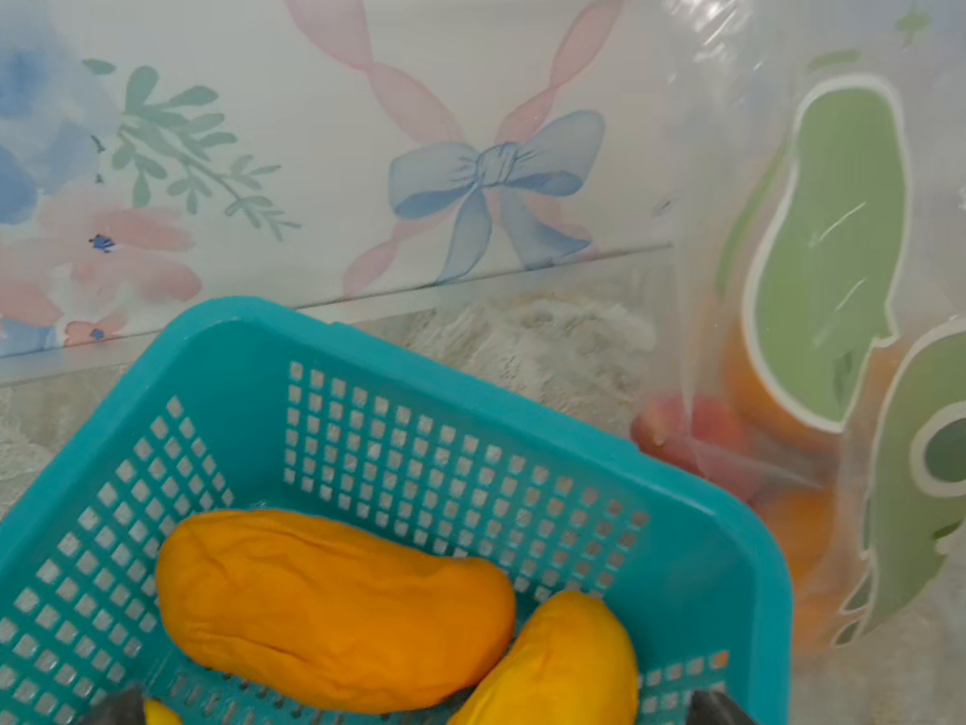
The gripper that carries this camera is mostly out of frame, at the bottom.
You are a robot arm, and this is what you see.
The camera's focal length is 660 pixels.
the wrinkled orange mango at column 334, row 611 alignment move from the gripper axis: 33 mm to the left; 118 mm down.
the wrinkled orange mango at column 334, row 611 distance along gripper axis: 126 mm.
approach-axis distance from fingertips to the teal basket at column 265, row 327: 197 mm.
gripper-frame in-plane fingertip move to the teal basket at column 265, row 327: 67 mm to the left; 35 mm down.
